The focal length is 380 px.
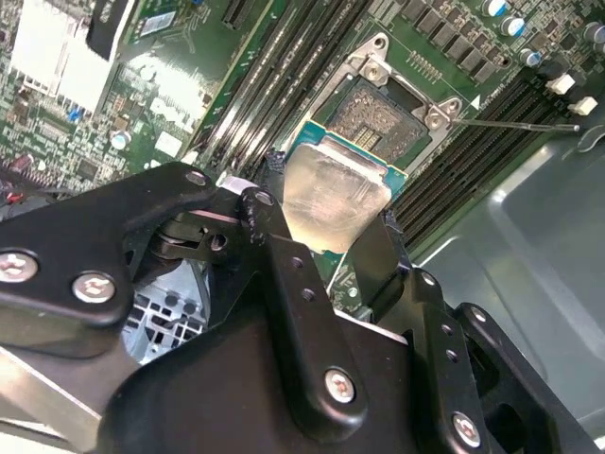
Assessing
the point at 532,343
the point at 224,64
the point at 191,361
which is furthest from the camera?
the point at 224,64

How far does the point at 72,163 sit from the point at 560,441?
0.264m

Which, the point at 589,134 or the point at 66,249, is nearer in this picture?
the point at 66,249

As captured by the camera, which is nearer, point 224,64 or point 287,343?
point 287,343

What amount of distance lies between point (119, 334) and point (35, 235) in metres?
0.022

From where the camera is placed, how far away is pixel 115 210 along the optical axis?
7.9 cm

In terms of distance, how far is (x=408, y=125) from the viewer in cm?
21.5

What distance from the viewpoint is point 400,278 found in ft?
0.400

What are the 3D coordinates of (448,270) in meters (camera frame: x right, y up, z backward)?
(0.097, -0.029, -0.246)

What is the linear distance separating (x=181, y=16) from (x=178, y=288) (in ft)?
0.685

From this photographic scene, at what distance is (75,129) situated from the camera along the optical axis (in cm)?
22.0

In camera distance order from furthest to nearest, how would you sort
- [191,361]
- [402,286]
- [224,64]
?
[224,64] > [402,286] > [191,361]

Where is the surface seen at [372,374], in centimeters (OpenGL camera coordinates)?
(1.5, -3.1, -7.7)

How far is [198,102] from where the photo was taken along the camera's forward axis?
8.32 inches

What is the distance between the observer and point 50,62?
191 mm

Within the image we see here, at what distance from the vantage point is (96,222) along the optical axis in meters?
0.074

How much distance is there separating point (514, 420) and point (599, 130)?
183 mm

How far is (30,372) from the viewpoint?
54mm

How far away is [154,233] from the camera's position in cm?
9.7

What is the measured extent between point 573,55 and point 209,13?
19.1 cm

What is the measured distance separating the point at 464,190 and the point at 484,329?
0.155 metres

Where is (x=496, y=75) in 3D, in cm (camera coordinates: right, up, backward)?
(10.6, 8.2, -20.2)

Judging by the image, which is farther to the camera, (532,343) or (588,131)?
(588,131)
